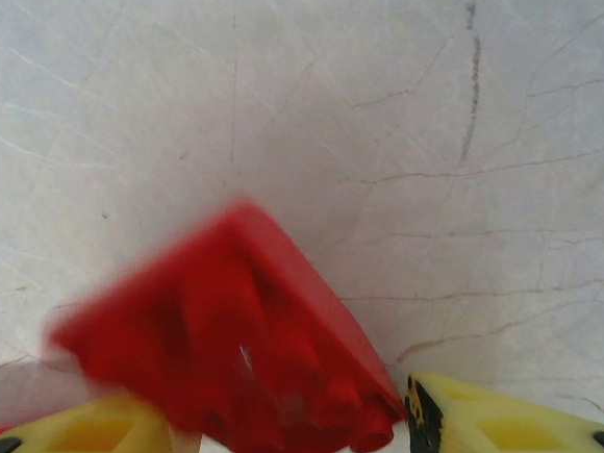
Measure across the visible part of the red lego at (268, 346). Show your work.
True size: about 4.0 cm
Endpoints: (173, 424), (333, 294)
Size in pixels = sqrt((333 - 173)^2 + (424 - 294)^2) = 206 px
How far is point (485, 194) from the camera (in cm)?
8.5
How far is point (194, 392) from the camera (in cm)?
7.4
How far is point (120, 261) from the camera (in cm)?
9.4
